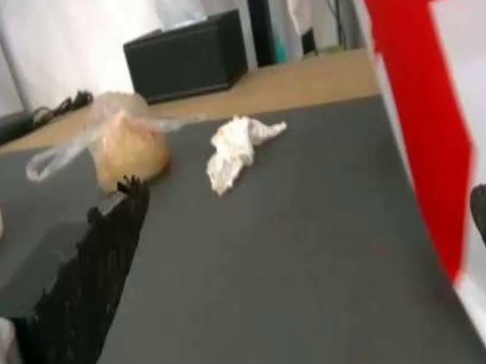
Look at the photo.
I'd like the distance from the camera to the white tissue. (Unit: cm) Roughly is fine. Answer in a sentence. It's roughly 43 centimeters from the lens.
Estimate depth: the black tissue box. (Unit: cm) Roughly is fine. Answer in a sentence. It's about 72 centimeters away.
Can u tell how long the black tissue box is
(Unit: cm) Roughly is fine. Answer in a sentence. That's around 23 centimeters.
